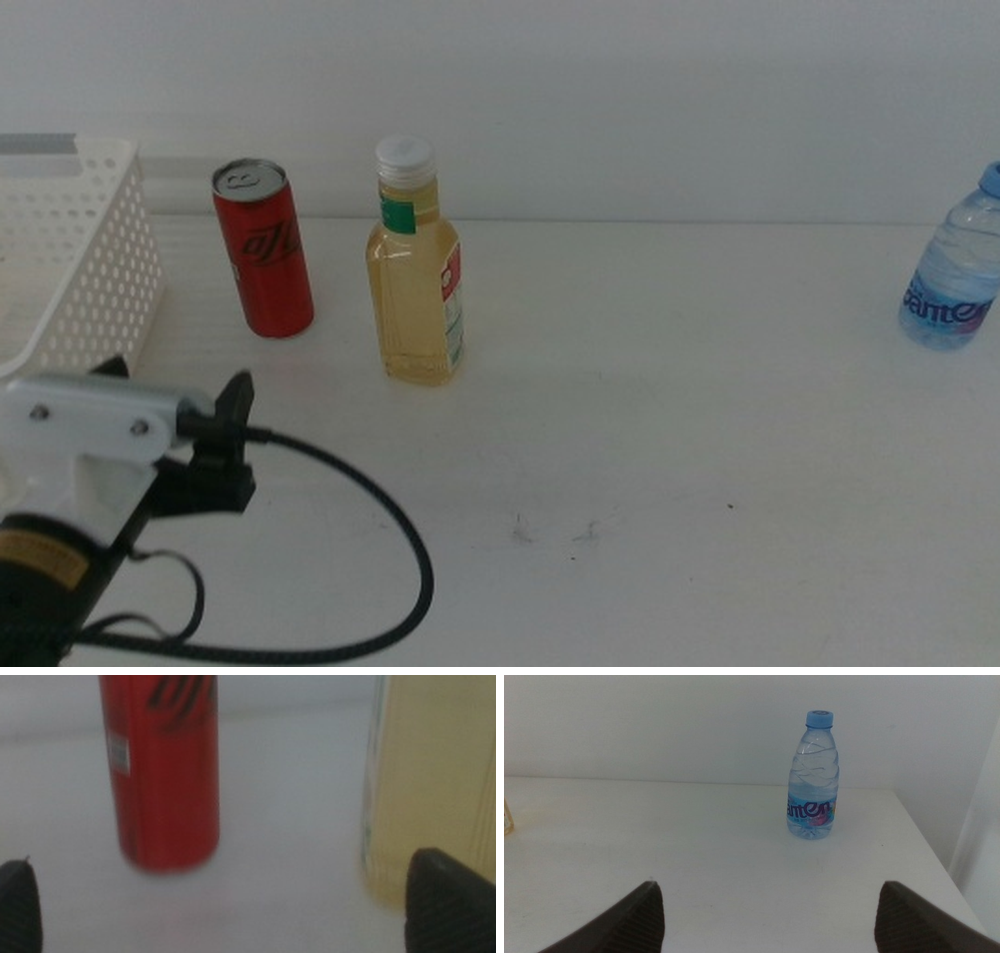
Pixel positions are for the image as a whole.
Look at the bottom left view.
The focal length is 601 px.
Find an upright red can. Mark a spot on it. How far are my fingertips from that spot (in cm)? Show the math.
Where the fingertips would meet: pixel (220, 902), depth ≈ 11.9 cm
Upright red can: pixel (157, 716), depth ≈ 27.0 cm
Ahead = object depth - fingertip depth = 27.0 - 11.9 = 15.1 cm
Right of the fingertips ≈ -2.3 cm
Down from the fingertips ≈ -4.4 cm
Total distance = √(ahead² + right² + down²) = √(15.1² + (-2.3)² + (-4.4)²) = 15.9 cm
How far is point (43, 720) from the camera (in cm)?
47.5
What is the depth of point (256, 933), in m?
0.283
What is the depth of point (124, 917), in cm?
29.4
